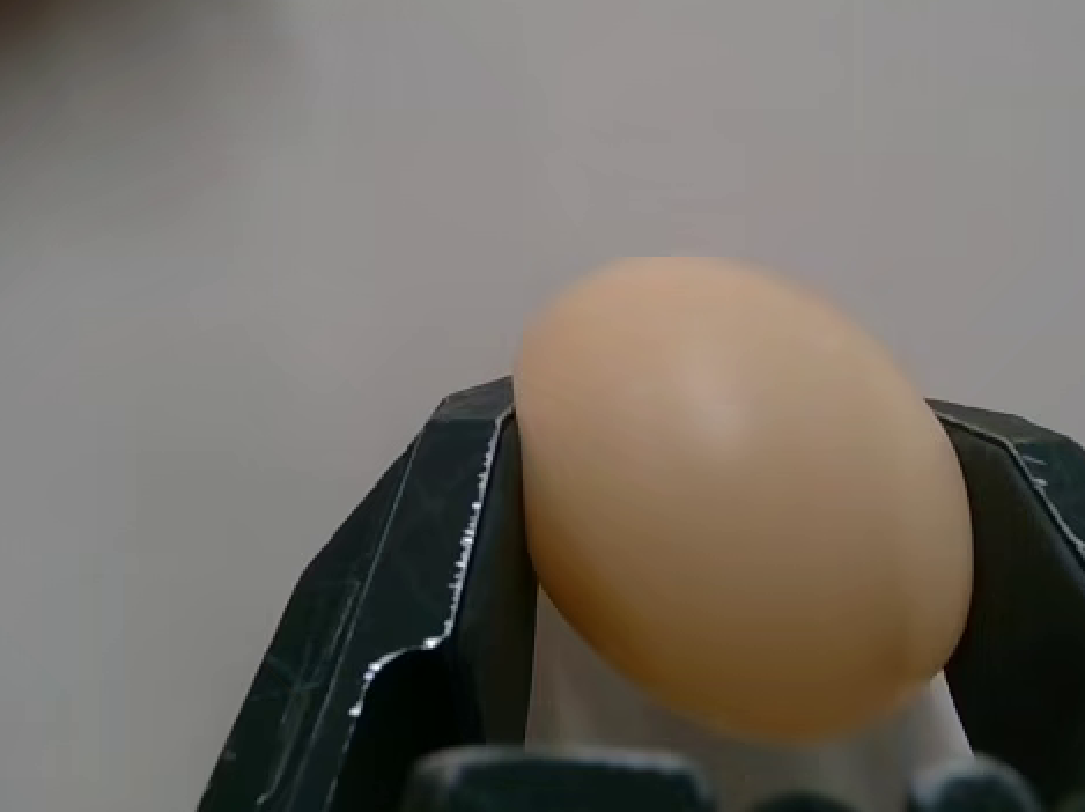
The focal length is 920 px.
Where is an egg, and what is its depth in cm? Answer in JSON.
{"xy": [746, 500], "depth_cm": 7.2}
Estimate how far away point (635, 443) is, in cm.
7.5
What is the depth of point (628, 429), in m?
0.075
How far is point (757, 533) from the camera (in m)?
0.071
